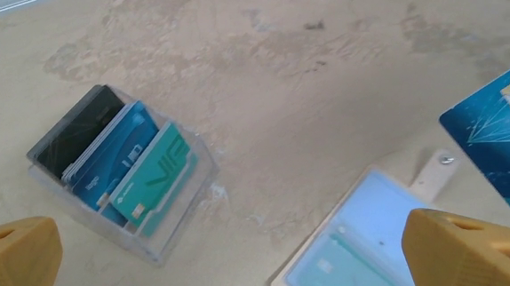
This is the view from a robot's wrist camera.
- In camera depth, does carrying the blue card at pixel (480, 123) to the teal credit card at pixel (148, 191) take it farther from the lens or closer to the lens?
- farther
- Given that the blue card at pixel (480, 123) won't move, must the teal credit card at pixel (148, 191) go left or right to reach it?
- right
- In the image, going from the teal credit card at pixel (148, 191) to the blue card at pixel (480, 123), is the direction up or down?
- up
